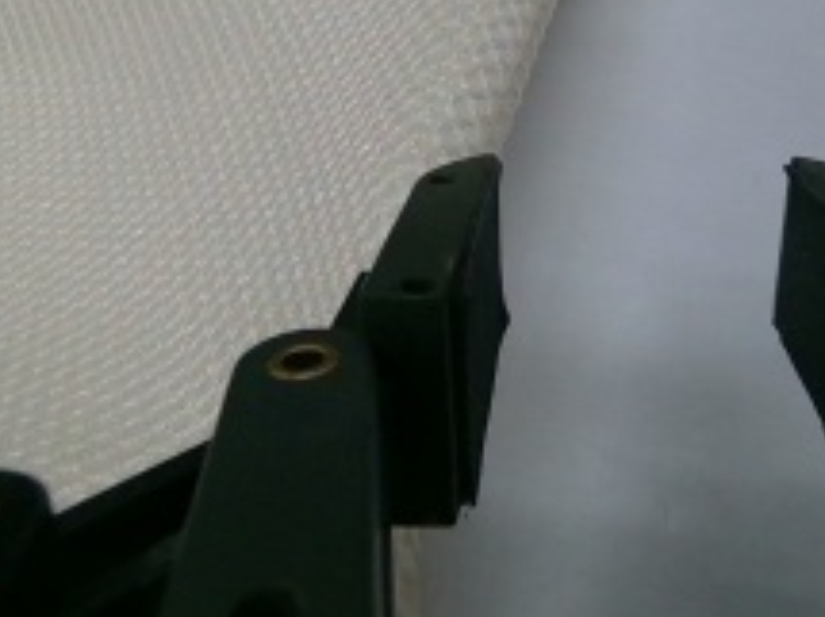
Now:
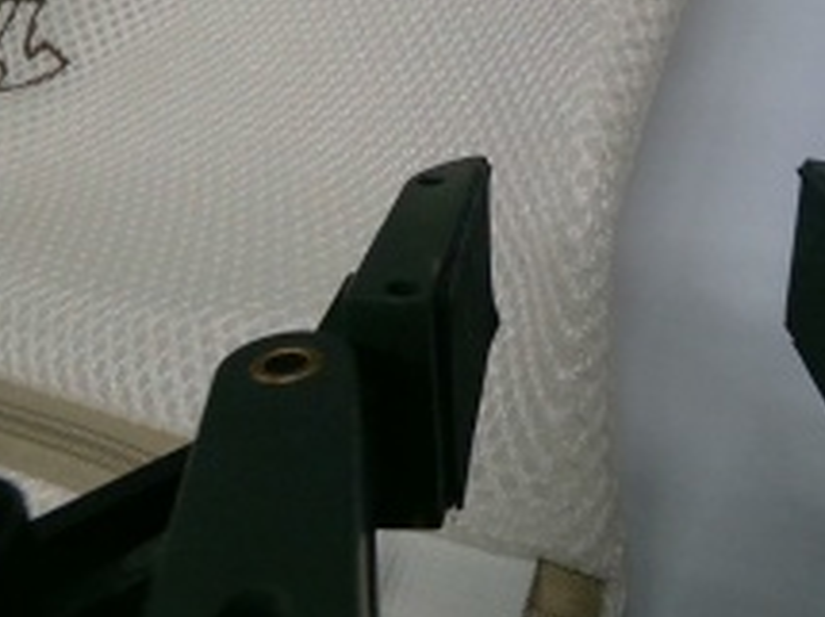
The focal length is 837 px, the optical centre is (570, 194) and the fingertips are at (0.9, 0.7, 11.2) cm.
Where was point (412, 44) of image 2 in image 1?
[220, 151]
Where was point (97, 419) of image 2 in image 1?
out of view
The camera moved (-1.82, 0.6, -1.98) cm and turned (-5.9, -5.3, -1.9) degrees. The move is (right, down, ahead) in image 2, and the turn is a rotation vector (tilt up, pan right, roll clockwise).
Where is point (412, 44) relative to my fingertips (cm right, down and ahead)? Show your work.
Same point in image 1: (220, 151)
Lens distortion: small
Without the rotation = (220, 151) rotated by (5.9, 5.3, 1.9) degrees = (308, 57)
Shift in x = 308 - 412 = -104 px
Pixels from centre = 308 - 570 = -262 px
Depth = (focal length × move right - pixels from centre × move ahead) / shift = (837 × (-1.82) - (-262) × (-1.98)) / (-104) = (-1523.34 - 518.76) / (-104) = -2042.1 / (-104) = 19.6 cm
Right of the camera = (x - centre x) × depth / focal length = (412 - 570) × 19.6 / 837 = -3.7 cm
Down from the camera = (y - centre y) × depth / focal length = (44 - 194) × 19.6 / 837 = -3.5 cm
From the fingertips = (right, down, depth) - fingertips = (-3.7, -3.5, 19.6) - (0.9, 0.7, 11.2) = (-4.6, -4.2, 8.4) cm
Between the fingers? no
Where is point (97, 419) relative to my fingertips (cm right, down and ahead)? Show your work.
Same point in image 1: out of view, so can't triangulate
Estimated depth ≈ 14.5 cm
Right of the camera = (x - centre x) × depth / focal length = (97 - 570) × 14.5 / 837 = -8.2 cm
Down from the camera = (y - centre y) × depth / focal length = (419 - 194) × 14.5 / 837 = 3.9 cm
From the fingertips = (right, down, depth) - fingertips = (-8.2, 3.9, 14.5) - (0.9, 0.7, 11.2) = (-9.1, 3.2, 3.3) cm
Between the fingers? no
